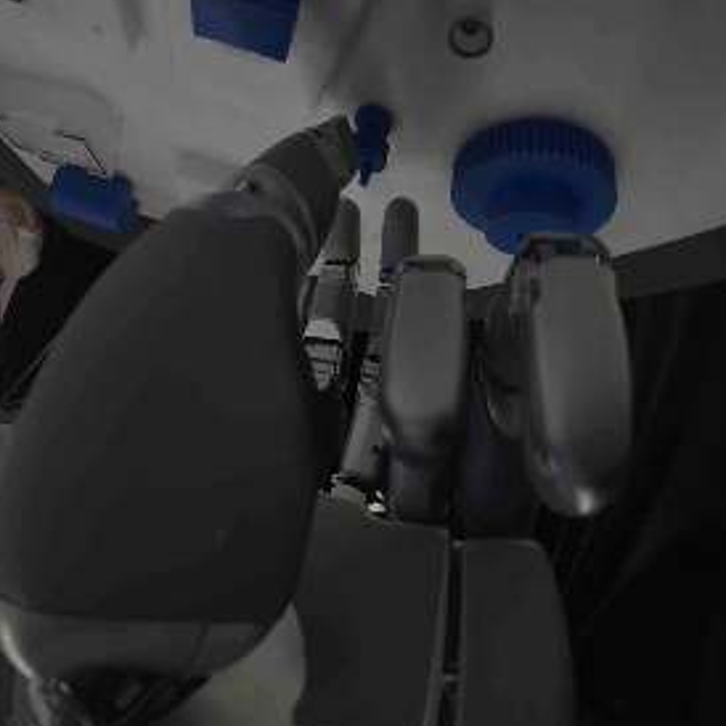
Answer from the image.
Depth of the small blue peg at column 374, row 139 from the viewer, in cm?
The small blue peg at column 374, row 139 sits about 10.9 cm away.
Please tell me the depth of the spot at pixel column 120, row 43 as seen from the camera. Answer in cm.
Close to 7.4 cm.
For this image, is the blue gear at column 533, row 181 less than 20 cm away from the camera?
Yes
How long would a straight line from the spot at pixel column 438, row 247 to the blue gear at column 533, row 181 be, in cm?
Estimated: 10.0 cm.
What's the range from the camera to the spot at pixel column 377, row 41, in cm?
Approximately 8.3 cm.
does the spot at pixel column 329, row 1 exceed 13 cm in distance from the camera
No
